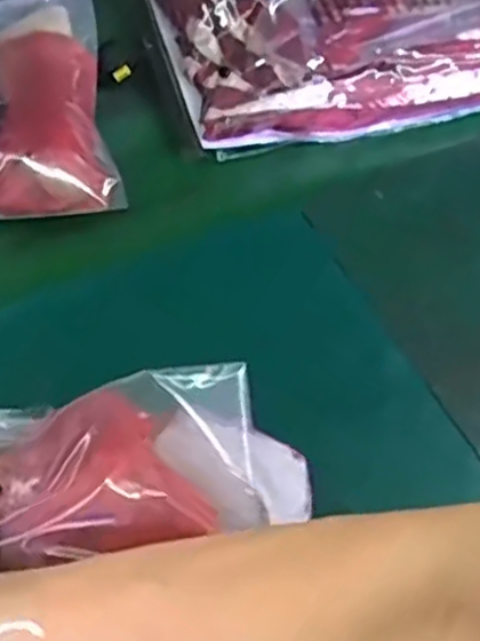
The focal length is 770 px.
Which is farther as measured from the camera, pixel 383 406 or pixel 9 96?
pixel 9 96

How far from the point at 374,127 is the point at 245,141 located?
124 mm

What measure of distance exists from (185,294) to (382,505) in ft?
0.66

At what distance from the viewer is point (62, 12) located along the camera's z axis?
2.360 feet

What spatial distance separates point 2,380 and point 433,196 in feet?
1.21

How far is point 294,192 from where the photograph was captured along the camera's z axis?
2.125 ft

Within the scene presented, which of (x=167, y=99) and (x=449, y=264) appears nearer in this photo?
(x=449, y=264)

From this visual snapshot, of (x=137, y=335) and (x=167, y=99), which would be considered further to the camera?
(x=167, y=99)

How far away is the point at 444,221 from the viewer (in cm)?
61.4

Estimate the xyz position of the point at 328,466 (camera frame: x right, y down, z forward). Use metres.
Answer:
(0.061, 0.099, 0.537)

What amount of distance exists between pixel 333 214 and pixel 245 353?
153mm

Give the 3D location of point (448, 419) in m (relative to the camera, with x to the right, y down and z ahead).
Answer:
(0.143, 0.067, 0.531)

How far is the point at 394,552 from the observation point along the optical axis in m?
0.33

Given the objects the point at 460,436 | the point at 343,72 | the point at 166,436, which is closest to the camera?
the point at 166,436

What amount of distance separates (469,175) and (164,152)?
266mm

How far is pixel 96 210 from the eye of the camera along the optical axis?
591 millimetres

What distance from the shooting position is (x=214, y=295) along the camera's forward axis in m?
0.56

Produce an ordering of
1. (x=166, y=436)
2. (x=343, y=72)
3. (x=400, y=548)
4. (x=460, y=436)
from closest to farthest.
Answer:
(x=400, y=548) → (x=166, y=436) → (x=460, y=436) → (x=343, y=72)

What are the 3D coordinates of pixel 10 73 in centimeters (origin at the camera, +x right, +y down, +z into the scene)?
(-19.1, -20.5, 63.8)

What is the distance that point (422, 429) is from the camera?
1.730ft

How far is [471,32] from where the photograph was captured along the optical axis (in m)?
0.70

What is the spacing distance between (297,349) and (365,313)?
6.4 centimetres

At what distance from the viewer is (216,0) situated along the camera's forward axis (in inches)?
28.31
